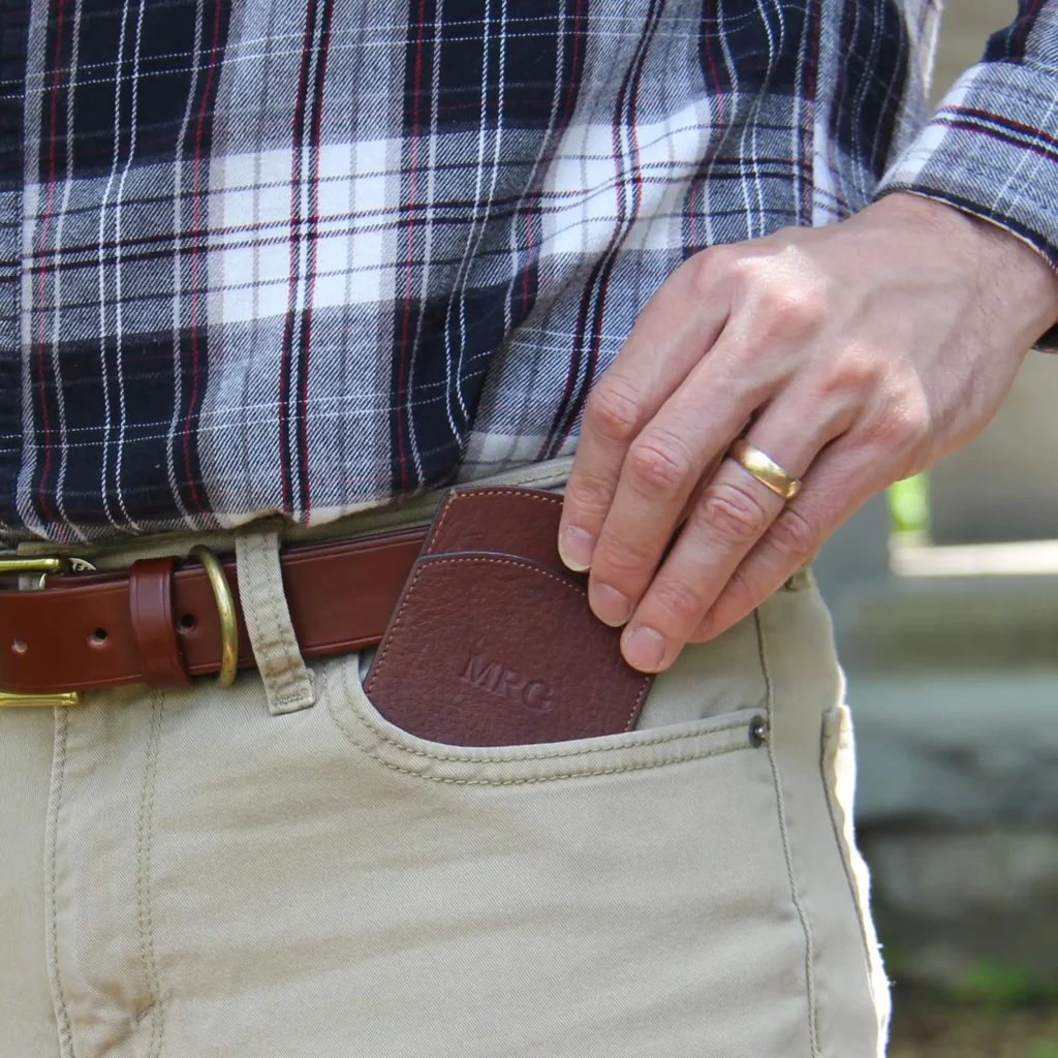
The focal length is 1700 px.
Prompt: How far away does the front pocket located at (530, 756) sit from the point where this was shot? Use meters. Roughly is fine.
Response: around 0.49 m

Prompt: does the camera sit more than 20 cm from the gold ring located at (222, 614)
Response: yes

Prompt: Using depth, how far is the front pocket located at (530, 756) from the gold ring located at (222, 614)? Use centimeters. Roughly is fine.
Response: around 10 cm

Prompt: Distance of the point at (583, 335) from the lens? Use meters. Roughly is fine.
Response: around 0.51 m

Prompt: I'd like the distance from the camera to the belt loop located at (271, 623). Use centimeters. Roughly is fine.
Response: around 49 cm

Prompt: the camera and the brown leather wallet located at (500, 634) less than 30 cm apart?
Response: no

